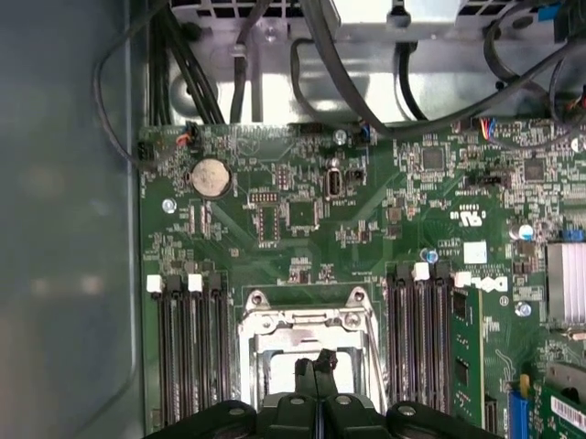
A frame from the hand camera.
- What's the z-distance of the surface at column 36, row 16 from the camera?
1: 12.3 cm
2: 25.0 cm
- 1
- Camera-to-surface at column 567, row 393 range?
1: 30.2 cm
2: 17.0 cm
3: 53.8 cm
4: 9.5 cm
- 2
- I'm wondering how far the surface at column 90, row 401 is from the surface at column 23, row 157.
1: 2.5 cm
2: 4.0 cm
3: 10.0 cm
4: 6.4 cm
- 3
- the surface at column 90, row 401 further from lens than the surface at column 357, row 363
1: Yes
2: No
- 2
- How far away does the surface at column 23, row 157 sit from the point where this was shot?
1: 11.5 cm
2: 24.6 cm
- 1
- Depth of the surface at column 342, row 330 from the viewer?
1: 4.3 cm
2: 19.5 cm
3: 9.1 cm
- 2
- Estimate the true distance between the surface at column 342, row 330 and the surface at column 36, row 16.
1: 12.0 cm
2: 18.7 cm
- 2
- Depth estimate for the surface at column 240, row 357, please.
1: 19.8 cm
2: 13.9 cm
- 1
